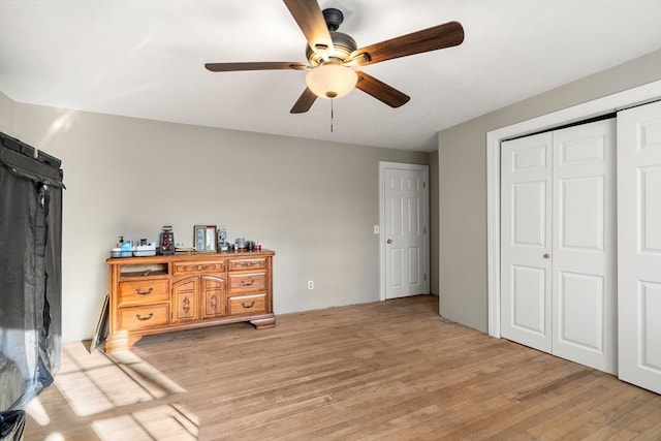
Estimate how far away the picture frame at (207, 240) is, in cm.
367.8
